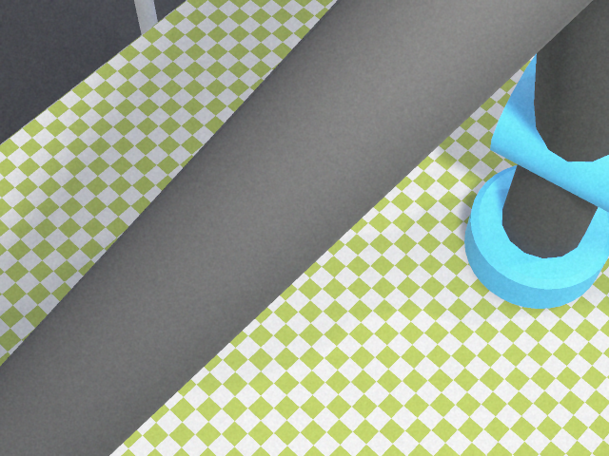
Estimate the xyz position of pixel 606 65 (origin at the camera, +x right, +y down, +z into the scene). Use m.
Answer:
(0.103, -0.056, 0.371)

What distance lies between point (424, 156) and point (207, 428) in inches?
13.13

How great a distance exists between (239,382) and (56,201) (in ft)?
0.532

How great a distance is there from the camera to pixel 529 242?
594mm

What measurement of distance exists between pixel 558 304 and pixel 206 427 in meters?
0.210

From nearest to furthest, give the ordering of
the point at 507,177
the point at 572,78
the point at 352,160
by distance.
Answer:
the point at 352,160 → the point at 572,78 → the point at 507,177

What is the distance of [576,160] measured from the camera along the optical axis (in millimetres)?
502

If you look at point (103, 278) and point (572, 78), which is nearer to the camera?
point (103, 278)

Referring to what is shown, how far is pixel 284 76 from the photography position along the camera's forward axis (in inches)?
11.52

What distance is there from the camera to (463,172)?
2.199 feet

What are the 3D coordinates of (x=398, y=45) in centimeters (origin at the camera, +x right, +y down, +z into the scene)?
(2.3, -4.6, 27.1)

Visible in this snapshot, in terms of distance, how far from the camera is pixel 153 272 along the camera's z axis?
31.4cm

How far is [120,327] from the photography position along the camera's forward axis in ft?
1.058

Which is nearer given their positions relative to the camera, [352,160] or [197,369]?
[352,160]

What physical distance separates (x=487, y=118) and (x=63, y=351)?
416 mm

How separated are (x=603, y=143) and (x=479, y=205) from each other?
0.152 m

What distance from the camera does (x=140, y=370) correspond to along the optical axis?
1.077 ft

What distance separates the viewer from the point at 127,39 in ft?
5.743

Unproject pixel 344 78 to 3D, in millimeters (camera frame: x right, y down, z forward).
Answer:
(10, -38, 278)

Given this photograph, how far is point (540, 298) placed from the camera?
0.611 meters

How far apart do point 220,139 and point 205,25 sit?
433 millimetres

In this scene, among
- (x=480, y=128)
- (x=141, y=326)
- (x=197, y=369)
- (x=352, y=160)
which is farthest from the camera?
(x=480, y=128)
